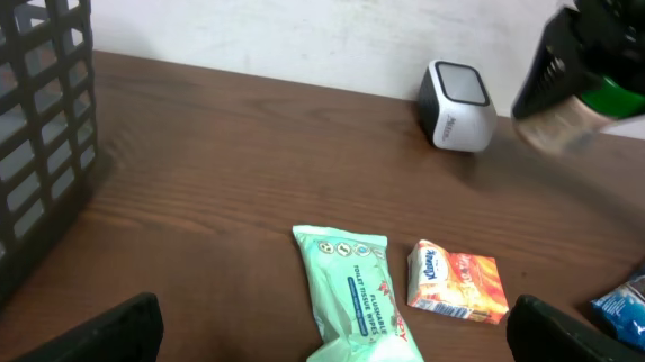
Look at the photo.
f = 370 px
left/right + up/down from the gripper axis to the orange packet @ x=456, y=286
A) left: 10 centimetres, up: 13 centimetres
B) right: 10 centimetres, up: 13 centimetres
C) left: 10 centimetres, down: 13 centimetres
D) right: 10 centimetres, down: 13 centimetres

D) right: 10 centimetres, down: 13 centimetres

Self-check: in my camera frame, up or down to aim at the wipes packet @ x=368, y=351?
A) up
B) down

B) down

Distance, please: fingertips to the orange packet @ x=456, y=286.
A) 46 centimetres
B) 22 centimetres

B) 22 centimetres

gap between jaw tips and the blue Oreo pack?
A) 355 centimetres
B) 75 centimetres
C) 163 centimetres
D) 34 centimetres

D) 34 centimetres

